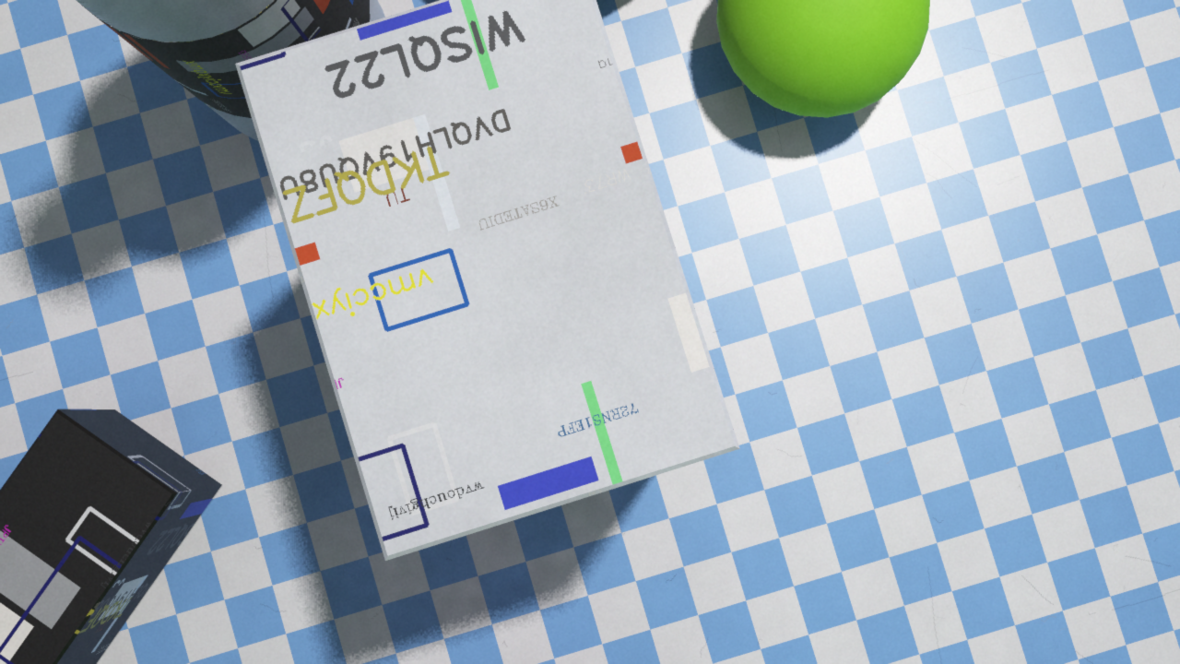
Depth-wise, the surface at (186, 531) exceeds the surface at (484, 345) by 15.3 centimetres.
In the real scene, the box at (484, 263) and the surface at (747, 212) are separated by 17.7 centimetres, point to point.
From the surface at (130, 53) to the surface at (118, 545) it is 15.4 centimetres.
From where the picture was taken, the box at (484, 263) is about 24.3 centimetres away.
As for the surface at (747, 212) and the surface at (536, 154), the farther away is the surface at (747, 212).
